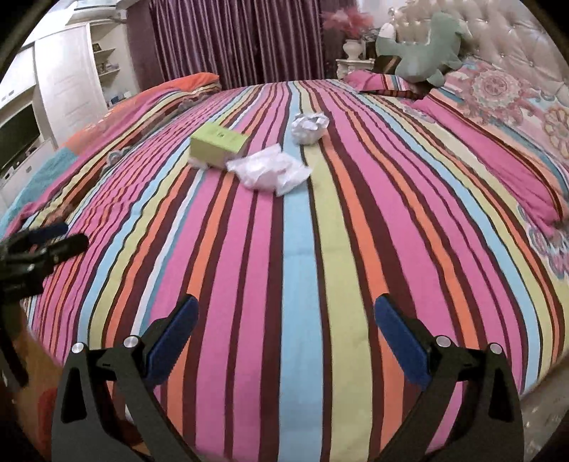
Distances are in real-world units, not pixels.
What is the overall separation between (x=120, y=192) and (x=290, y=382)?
1.573 ft

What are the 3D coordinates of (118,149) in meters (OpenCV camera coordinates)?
(-0.564, -0.281, 0.524)

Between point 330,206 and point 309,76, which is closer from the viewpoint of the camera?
point 330,206

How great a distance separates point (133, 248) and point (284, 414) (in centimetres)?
26.8

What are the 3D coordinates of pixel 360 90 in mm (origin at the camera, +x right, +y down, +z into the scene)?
(305, -600, 730)

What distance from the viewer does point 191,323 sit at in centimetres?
9.0

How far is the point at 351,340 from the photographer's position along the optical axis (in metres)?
0.15

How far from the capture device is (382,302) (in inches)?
4.05

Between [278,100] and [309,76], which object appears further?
[309,76]

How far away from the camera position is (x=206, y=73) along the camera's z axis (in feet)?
3.66

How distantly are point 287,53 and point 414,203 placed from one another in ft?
8.81

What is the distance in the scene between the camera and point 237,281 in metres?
0.20

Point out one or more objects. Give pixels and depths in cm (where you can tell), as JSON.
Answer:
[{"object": "crumpled clear plastic wrapper", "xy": [270, 170]}, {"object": "green plush toy", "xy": [423, 50]}, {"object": "green box", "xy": [218, 144], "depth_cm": 30.6}, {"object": "striped pillow", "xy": [377, 84], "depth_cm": 70.7}, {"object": "white cabinet", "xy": [64, 82]}, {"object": "tufted headboard", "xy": [505, 39]}]

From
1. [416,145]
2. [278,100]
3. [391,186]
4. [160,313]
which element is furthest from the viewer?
[278,100]

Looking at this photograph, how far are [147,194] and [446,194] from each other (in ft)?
1.63

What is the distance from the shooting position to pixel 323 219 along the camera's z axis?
9.54 inches

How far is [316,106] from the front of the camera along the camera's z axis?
596 mm

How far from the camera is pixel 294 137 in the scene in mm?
373
